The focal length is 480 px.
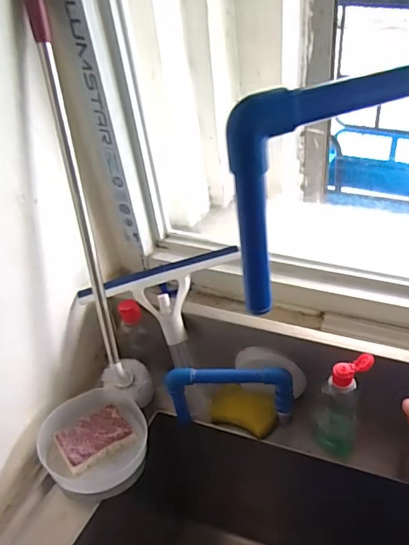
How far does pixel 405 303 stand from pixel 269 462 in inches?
19.04

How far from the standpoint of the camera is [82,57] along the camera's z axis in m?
0.661

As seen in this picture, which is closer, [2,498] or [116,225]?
[2,498]

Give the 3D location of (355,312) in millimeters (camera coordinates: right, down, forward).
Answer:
(227, 61, 707)

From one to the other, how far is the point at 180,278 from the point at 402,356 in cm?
33.6

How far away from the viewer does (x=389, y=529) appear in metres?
0.872

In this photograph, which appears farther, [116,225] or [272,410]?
[116,225]

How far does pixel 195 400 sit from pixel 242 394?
0.261 feet

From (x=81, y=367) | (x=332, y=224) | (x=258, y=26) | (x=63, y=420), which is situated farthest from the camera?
(x=332, y=224)

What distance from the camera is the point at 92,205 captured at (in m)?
0.782

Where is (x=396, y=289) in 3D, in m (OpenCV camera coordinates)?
(0.287, 0.026, 0.698)

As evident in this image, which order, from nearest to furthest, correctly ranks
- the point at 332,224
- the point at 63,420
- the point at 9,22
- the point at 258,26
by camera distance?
the point at 9,22, the point at 63,420, the point at 258,26, the point at 332,224

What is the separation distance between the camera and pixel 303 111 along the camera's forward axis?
0.965ft

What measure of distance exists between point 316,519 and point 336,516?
1.67 inches

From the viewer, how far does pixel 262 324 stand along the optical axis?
0.681 metres

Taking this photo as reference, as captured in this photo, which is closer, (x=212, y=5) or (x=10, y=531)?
(x=10, y=531)

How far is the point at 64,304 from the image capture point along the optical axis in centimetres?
73.6

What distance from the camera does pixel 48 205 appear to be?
0.690 metres

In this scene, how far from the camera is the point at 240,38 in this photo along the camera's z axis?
0.915 metres

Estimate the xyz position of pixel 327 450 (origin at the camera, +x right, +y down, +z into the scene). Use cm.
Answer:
(18.1, 26.4, 66.8)

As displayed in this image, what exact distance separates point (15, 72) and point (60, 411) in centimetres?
41.9

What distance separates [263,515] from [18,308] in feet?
2.092

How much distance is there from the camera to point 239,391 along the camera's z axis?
0.770 m
